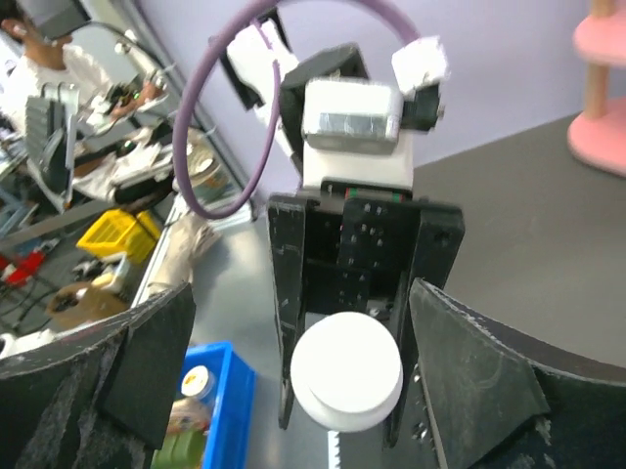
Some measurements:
Prompt: Can the hand, opened 90 millimetres, get around the ribbed white cap at pixel x=347, y=371?
A: No
B: Yes
Response: B: Yes

Prompt: What's the z-distance of the ribbed white cap at pixel x=347, y=371 from the camera?
A: 222 millimetres
B: 67 millimetres
C: 100 millimetres
D: 149 millimetres
Response: D: 149 millimetres

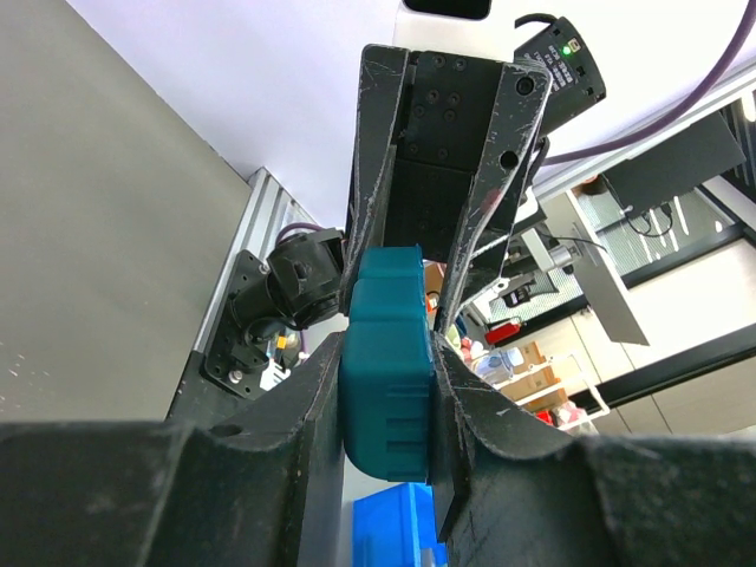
Prompt: Can the hand, opened 10 millimetres, get around the box at pixel x=384, y=354?
A: Yes
B: No
Response: B: No

Prompt: What's the z-distance of the box at pixel x=384, y=354 from the camera?
A: 213 millimetres
B: 115 millimetres
Response: B: 115 millimetres

